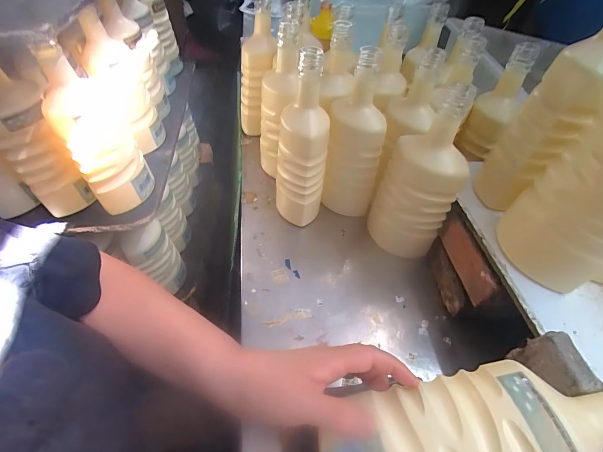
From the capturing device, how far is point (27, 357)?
0.654 ft

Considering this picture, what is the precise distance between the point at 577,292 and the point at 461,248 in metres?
0.119

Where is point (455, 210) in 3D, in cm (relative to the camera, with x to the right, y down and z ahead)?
(20.9, -2.1, 41.5)

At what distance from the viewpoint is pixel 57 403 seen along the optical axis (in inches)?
7.92

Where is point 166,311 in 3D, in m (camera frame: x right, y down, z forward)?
(-0.133, 0.084, 0.299)

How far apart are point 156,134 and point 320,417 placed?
1.822 ft

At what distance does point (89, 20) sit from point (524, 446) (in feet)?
2.178

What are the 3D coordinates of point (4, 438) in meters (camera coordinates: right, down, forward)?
(-0.167, 0.119, 0.171)

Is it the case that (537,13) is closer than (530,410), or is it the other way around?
(530,410)

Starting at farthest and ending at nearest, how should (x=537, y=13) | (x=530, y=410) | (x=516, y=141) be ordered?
(x=537, y=13) → (x=516, y=141) → (x=530, y=410)

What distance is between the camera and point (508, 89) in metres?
0.468

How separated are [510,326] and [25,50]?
74.7cm

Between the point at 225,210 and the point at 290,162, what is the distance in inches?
26.60

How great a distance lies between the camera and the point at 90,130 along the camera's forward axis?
1.381 ft

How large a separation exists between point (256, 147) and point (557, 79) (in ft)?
1.659

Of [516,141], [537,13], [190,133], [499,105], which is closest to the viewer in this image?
[516,141]

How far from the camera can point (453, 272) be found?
1.385 feet

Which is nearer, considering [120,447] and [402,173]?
[120,447]

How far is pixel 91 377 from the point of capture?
230 millimetres

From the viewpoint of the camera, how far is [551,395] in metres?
0.226

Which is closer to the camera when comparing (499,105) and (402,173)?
(402,173)

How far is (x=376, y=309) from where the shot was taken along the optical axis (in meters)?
0.436

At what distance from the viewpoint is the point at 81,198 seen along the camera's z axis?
482 mm
